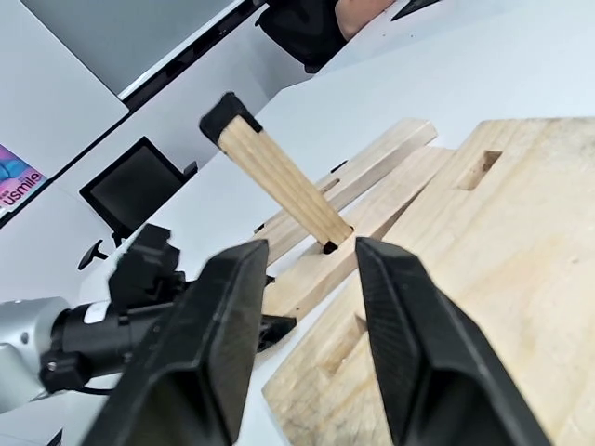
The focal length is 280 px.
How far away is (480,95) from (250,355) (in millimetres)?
312

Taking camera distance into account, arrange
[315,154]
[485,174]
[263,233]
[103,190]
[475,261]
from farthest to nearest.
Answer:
[103,190] > [315,154] > [263,233] > [485,174] > [475,261]

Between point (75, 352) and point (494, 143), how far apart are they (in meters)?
0.29

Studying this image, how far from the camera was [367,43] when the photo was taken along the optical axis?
24.75 inches

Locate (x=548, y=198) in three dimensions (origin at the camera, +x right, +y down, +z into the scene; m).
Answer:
(0.125, -0.019, 0.142)

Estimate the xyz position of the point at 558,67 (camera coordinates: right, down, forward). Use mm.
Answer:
(216, -143, 232)

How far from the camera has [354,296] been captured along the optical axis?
0.17m

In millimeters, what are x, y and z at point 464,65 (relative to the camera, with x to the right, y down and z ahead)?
(186, -195, 321)

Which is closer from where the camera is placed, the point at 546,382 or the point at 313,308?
the point at 546,382

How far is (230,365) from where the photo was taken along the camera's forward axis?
0.06 meters

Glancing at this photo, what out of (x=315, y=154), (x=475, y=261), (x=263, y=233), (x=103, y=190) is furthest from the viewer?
(x=103, y=190)

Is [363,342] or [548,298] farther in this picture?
[363,342]

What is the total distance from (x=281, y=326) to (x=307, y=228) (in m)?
0.07

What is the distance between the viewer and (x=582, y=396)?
9.1cm

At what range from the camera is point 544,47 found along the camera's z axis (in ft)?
0.85

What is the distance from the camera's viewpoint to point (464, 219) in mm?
162

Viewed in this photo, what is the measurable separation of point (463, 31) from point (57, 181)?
5.066 feet

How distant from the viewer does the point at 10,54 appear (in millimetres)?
1040

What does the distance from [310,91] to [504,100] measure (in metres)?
0.46

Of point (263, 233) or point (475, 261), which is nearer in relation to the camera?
point (475, 261)

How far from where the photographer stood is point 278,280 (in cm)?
22.7

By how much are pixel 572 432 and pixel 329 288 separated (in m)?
0.14

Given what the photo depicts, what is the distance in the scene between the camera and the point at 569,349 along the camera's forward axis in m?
0.10
